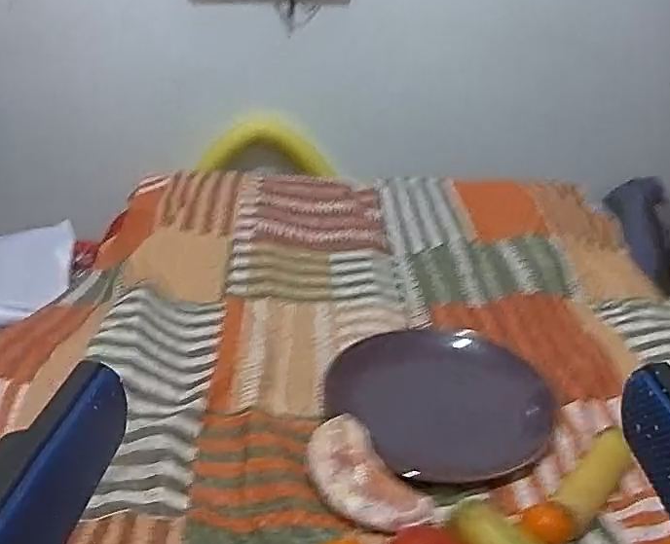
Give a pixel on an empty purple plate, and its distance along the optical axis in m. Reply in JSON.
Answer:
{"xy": [439, 418], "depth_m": 0.475}

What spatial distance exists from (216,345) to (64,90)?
1.214 m

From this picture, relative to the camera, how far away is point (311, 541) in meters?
0.362

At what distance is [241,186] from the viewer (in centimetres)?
82.1

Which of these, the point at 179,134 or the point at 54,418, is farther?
the point at 179,134

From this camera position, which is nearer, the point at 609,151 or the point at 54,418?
the point at 54,418

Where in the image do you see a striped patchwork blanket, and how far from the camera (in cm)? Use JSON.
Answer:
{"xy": [277, 251], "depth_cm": 71.8}

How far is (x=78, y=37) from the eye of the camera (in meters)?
1.386

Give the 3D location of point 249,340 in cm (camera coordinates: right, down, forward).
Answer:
(-8.1, 6.5, 56.3)

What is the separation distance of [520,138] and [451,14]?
0.410 meters

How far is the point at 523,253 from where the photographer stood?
716mm

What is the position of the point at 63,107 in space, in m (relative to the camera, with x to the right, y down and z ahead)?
(-0.744, -0.424, 1.464)

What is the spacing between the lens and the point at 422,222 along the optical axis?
31.66 inches

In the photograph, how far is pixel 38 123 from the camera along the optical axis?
1475 mm

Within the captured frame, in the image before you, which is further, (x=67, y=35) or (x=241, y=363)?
(x=67, y=35)

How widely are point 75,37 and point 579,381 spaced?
1448 millimetres

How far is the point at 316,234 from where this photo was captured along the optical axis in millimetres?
762

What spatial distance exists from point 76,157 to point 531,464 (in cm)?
147.5

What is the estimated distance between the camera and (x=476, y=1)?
1427 millimetres
